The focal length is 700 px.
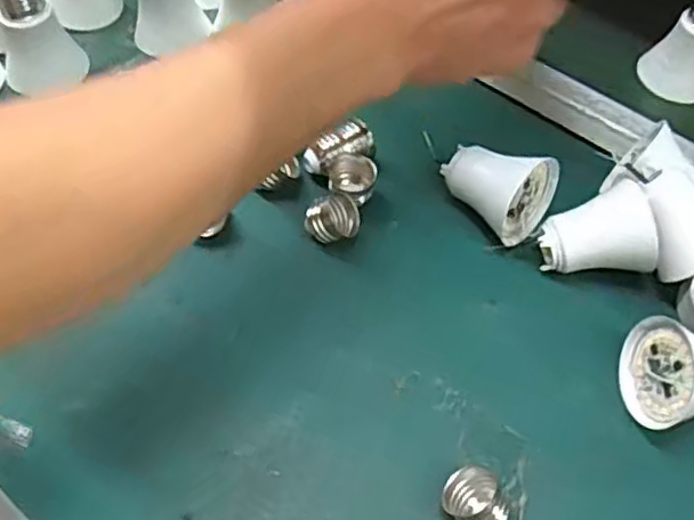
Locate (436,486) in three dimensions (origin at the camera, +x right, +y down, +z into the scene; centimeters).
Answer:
(4.2, 10.7, 33.0)

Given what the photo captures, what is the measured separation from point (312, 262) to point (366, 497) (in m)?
0.13

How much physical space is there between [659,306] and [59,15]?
417 millimetres

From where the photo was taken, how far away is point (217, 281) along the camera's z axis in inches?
14.87

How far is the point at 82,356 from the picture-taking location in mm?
352

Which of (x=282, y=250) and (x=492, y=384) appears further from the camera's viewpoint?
(x=282, y=250)

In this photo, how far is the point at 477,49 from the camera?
0.33 meters

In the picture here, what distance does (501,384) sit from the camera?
14.01 inches

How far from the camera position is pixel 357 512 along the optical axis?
1.058 ft

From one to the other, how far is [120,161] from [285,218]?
0.17 meters

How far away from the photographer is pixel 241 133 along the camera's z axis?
10.52 inches

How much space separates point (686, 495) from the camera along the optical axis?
33.2 cm

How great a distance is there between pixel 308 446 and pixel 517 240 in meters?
0.17

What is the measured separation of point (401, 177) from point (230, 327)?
13.9cm

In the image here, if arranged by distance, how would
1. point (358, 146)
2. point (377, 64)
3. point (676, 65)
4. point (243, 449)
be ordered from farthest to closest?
point (676, 65), point (358, 146), point (243, 449), point (377, 64)

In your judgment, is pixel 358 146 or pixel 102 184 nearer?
pixel 102 184

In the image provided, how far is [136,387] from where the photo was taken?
0.35 metres

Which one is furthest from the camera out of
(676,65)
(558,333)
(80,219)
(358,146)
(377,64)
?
(676,65)

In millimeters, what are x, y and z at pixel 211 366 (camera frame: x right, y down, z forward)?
(-69, 54, 355)

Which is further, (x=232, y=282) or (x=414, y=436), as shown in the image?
(x=232, y=282)

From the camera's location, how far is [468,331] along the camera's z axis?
1.224 feet

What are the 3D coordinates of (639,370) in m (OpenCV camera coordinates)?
(0.149, 0.056, 0.355)

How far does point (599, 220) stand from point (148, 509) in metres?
0.27
